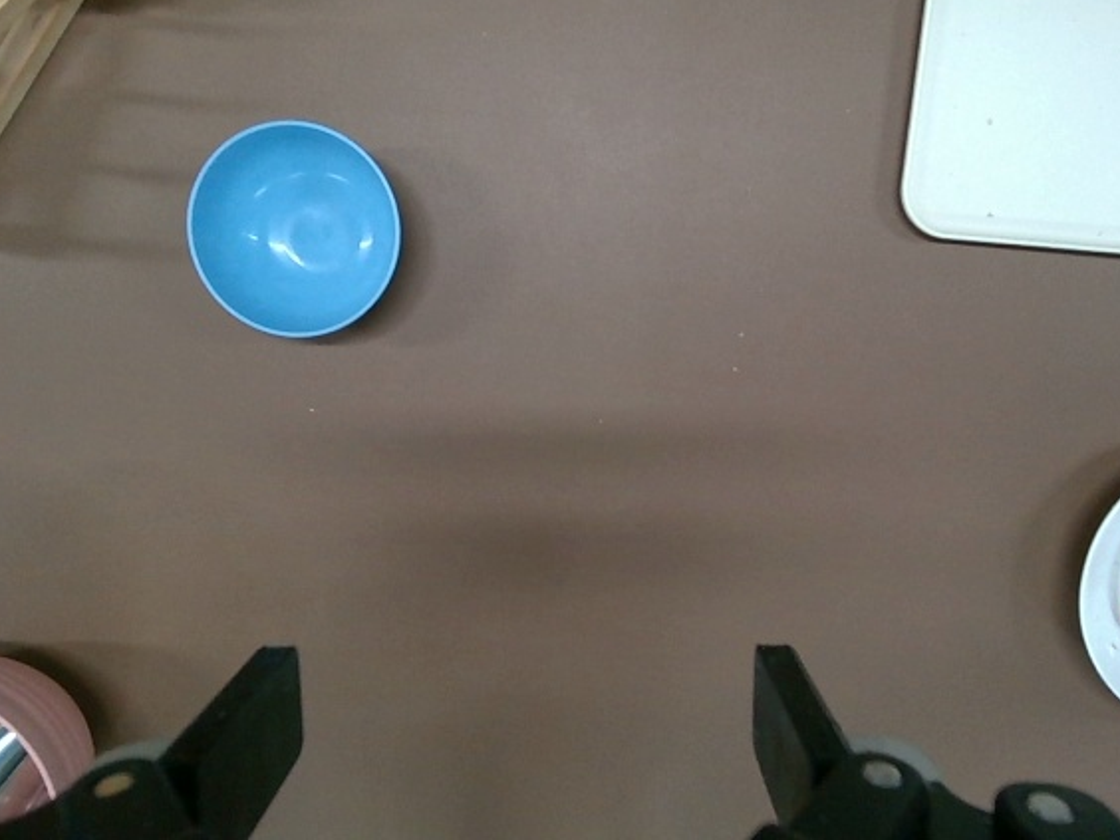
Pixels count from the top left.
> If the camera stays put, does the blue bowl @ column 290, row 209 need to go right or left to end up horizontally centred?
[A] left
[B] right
B
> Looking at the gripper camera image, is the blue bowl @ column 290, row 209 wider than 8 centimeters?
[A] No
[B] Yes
B
